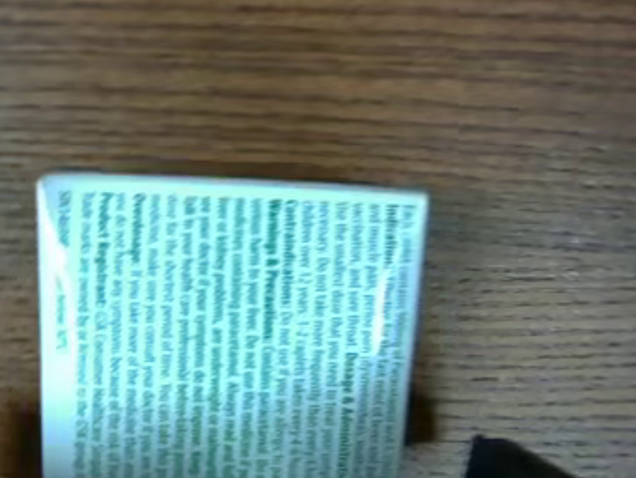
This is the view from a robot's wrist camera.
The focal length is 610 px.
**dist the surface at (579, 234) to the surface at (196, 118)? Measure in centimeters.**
6.9 cm

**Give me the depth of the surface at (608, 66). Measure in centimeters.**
11.0 cm

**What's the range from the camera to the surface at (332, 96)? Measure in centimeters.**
10.4 cm

